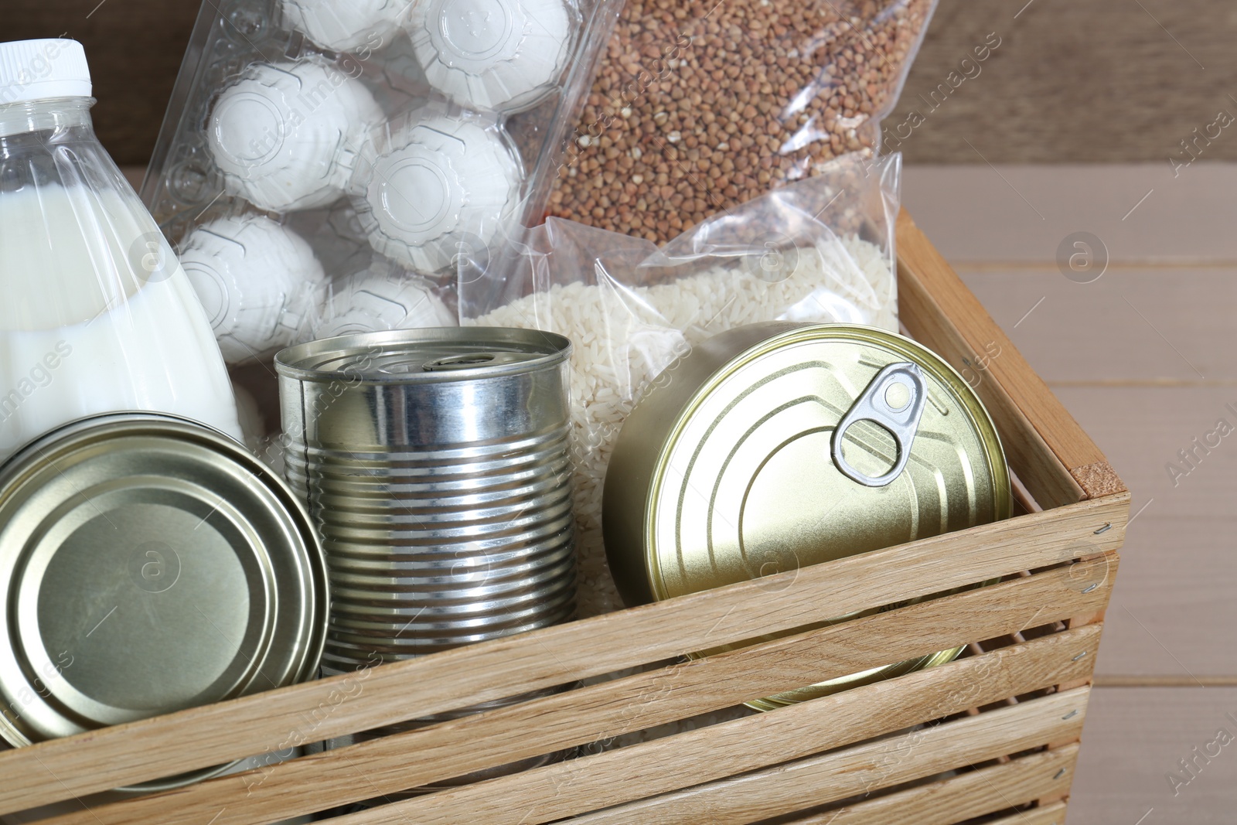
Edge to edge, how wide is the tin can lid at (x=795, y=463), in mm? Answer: Just about 98 mm.
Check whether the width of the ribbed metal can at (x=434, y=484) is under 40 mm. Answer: No
